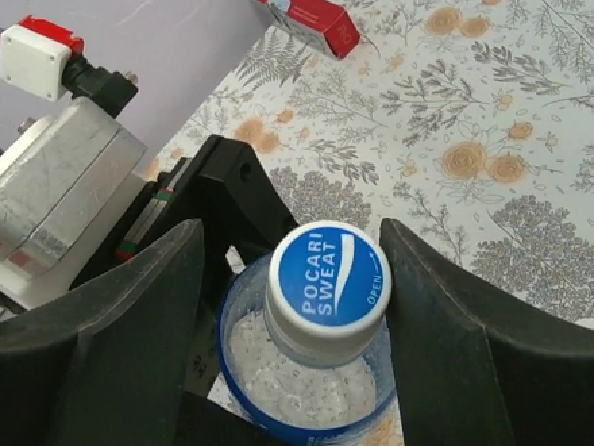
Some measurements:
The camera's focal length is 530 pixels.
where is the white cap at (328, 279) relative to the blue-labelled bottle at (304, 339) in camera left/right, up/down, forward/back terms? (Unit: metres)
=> Right by 0.006 m; up by 0.013 m; forward by 0.003 m.
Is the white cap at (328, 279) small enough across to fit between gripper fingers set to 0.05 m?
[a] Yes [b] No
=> [a]
